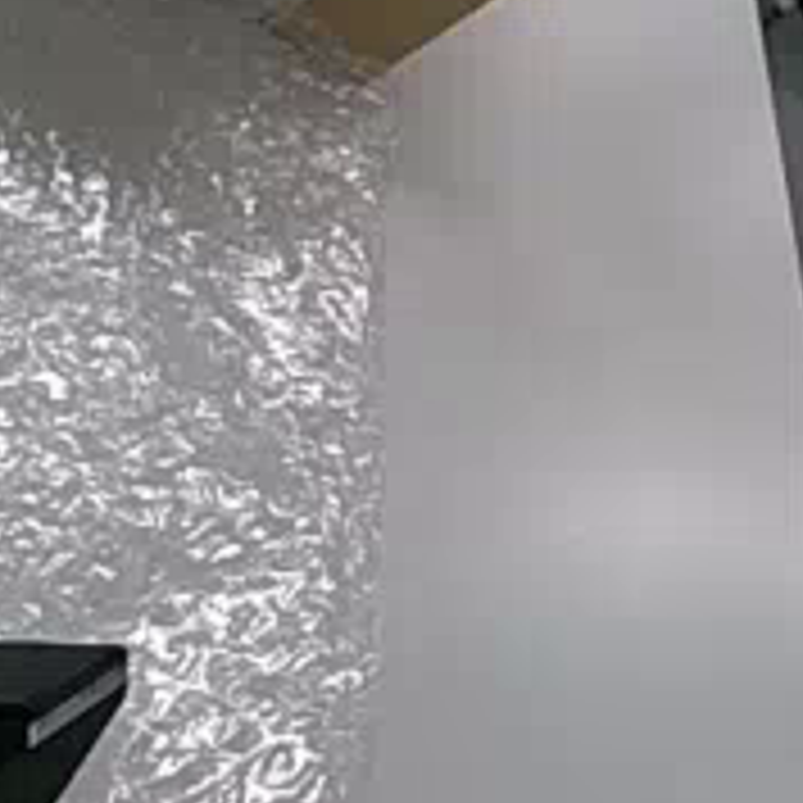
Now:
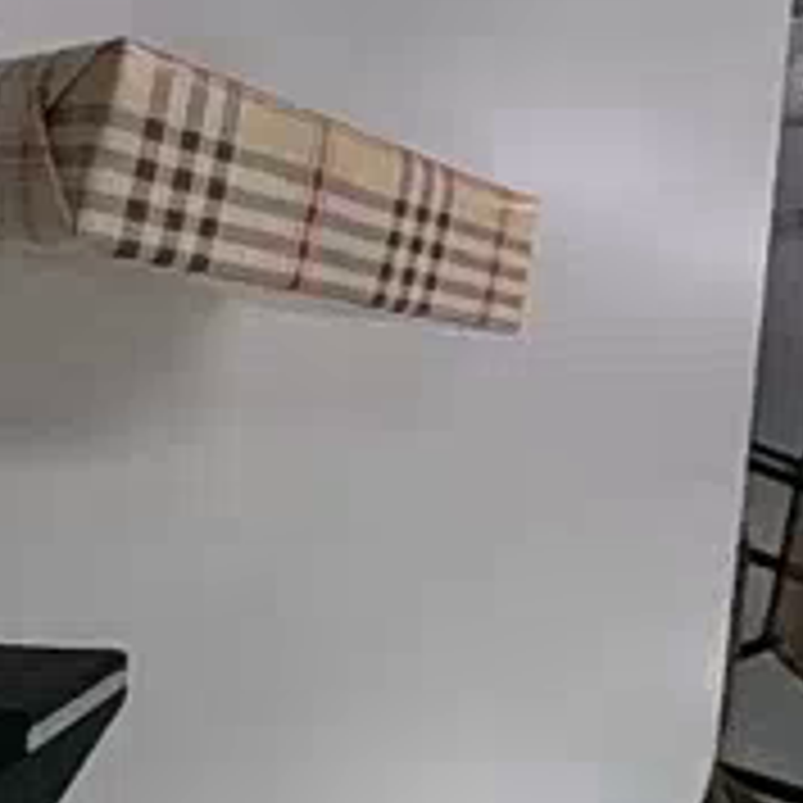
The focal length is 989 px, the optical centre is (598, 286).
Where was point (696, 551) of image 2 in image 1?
out of view
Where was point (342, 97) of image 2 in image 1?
out of view
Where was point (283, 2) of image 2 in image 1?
out of view
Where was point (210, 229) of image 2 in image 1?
out of view
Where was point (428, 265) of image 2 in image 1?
out of view
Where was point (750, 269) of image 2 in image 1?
out of view
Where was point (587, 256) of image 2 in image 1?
out of view
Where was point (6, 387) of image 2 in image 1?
out of view
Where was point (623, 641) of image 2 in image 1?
out of view
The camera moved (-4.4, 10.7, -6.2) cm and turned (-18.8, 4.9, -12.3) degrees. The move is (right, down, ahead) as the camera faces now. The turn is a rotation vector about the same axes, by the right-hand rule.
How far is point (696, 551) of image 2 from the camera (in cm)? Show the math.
In image 1: out of view, so can't triangulate
Depth by eye ≈ 54.6 cm
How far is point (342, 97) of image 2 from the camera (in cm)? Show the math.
In image 1: out of view, so can't triangulate
Depth by eye ≈ 30.9 cm
